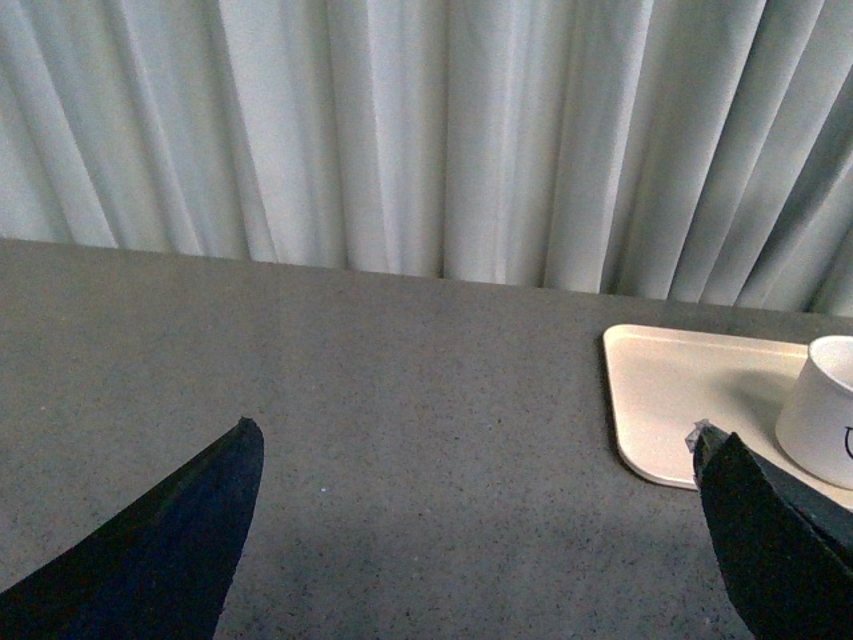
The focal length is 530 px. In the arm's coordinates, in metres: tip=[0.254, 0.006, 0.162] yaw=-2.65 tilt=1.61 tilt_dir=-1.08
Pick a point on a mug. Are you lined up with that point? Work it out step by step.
Mug: at (827, 414)
Going straight down, the gripper lands: below the picture
Error right in the picture ≈ 0.286 m
Error up in the picture ≈ 0.225 m
Picture right, in the arm's axes = (cos(yaw), sin(yaw)) = (cos(-2.65), sin(-2.65)) = (-0.882, -0.472)
Picture up, in the arm's axes = (-sin(yaw), cos(yaw)) = (0.472, -0.882)
Move = error right × picture right + error up × picture up = 0.286 × (-0.882, -0.472) + 0.225 × (0.472, -0.882) = (-0.146, -0.333) m
New position = tip + move = (0.254, 0.006) + (-0.146, -0.333) = (0.108, -0.327) m
Length of the move = √((-0.146)² + (-0.333)²) = 0.364 m
Lined up (within 0.02 m)? 0.364 ≥ 0.02, so no
